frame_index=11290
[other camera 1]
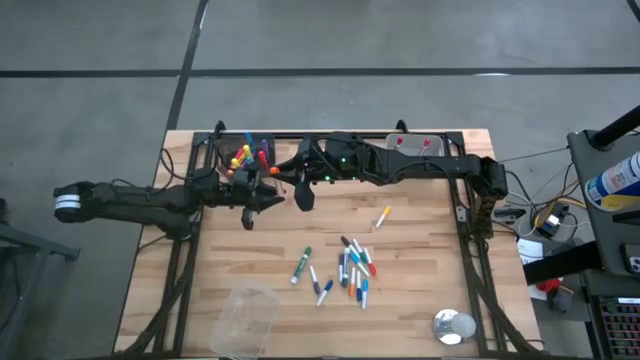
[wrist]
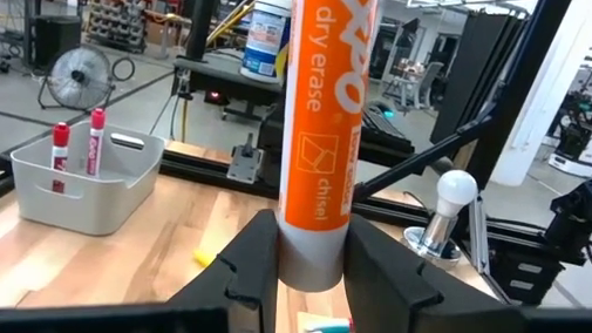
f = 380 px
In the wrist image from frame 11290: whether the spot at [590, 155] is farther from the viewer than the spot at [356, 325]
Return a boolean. true
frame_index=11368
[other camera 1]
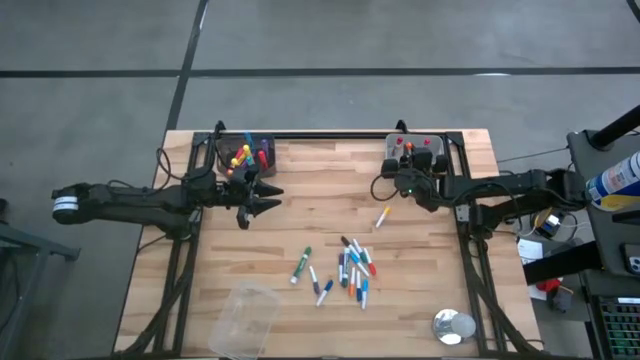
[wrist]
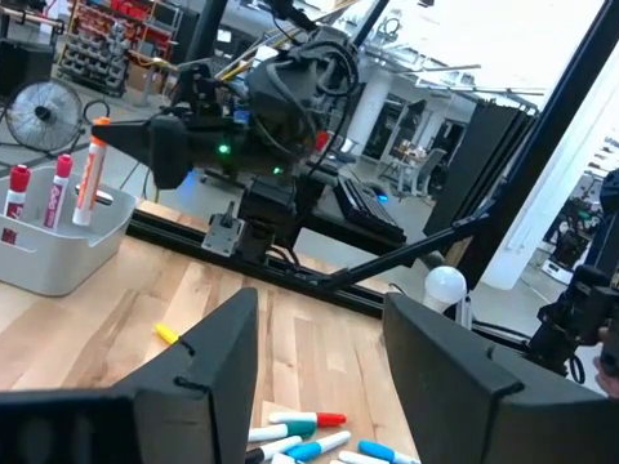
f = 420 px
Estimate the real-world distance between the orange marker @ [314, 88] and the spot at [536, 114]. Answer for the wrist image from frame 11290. 4.45 meters
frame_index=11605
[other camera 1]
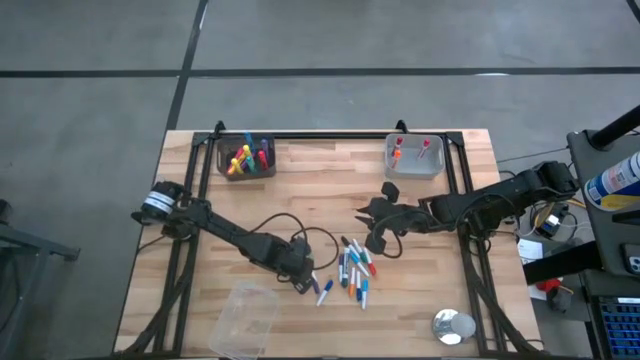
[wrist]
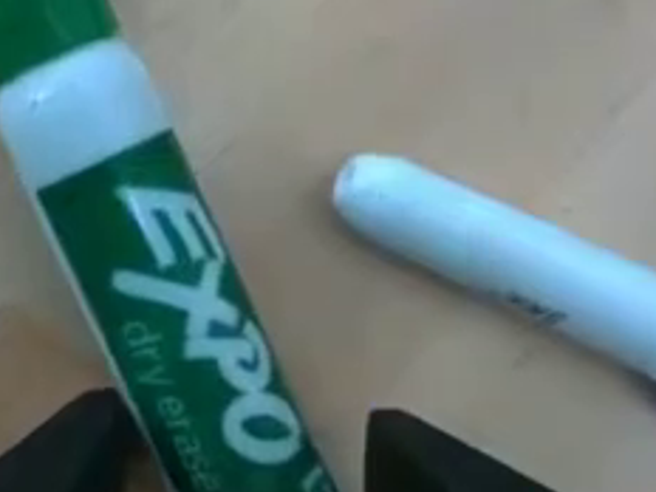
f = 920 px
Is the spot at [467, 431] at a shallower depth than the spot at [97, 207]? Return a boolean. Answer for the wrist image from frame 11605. false
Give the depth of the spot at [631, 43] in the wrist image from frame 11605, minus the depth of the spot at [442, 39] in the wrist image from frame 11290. -4.40 meters
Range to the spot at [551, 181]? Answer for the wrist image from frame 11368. 3.87 meters
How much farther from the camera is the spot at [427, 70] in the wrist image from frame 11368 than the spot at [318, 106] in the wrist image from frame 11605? 4.40 meters
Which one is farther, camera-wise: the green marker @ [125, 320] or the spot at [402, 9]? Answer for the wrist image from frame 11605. the spot at [402, 9]
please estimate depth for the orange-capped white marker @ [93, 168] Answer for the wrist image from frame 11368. 0.43 meters
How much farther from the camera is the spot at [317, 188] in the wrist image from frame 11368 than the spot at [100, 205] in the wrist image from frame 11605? 0.94 meters
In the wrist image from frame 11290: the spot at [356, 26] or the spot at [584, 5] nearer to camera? the spot at [356, 26]
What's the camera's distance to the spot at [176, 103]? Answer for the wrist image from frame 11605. 0.10 meters
